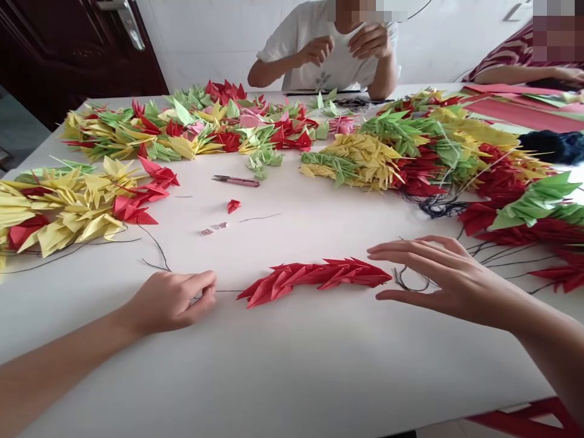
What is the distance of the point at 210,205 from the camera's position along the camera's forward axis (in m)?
0.34

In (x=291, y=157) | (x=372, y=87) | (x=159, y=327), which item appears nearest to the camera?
(x=159, y=327)

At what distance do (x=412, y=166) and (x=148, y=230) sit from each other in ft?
1.67

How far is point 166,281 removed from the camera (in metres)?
0.19

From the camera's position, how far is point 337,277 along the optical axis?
259mm

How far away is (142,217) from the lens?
29.8 centimetres

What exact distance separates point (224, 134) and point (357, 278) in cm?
50.1

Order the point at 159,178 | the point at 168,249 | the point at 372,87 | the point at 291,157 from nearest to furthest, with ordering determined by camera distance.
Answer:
the point at 168,249 → the point at 159,178 → the point at 291,157 → the point at 372,87

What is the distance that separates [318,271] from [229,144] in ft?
1.45

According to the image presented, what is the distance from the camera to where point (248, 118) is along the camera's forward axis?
496mm

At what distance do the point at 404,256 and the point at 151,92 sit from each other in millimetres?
1739

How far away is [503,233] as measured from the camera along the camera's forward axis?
389 millimetres

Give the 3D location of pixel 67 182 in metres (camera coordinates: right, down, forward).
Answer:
(-0.449, -0.098, 0.305)

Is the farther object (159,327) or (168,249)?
(168,249)

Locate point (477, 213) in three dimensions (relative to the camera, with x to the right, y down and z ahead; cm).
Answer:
(31.4, -1.4, 40.7)

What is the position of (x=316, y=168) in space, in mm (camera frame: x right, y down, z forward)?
(47, -142, 430)

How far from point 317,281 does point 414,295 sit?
0.334 ft

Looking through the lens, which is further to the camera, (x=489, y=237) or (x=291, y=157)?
(x=291, y=157)

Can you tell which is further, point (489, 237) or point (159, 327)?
point (489, 237)

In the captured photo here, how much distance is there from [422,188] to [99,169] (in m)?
0.68

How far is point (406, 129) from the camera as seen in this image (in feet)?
1.25

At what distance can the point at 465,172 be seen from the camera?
1.511 ft

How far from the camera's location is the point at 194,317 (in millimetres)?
190
